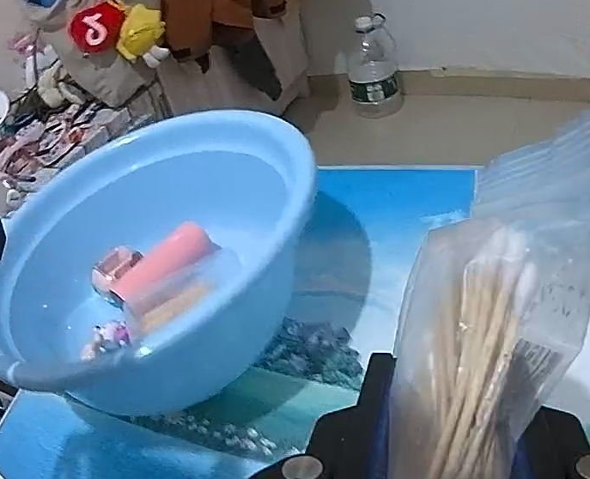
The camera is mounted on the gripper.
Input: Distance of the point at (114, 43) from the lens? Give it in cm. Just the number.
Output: 101.8
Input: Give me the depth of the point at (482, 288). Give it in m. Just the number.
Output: 0.104
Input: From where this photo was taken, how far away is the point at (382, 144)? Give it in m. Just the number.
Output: 1.544
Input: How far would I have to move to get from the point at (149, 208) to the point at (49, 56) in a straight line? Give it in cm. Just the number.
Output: 111.0
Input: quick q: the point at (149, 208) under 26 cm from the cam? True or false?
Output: false
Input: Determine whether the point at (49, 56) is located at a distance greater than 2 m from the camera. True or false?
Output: false
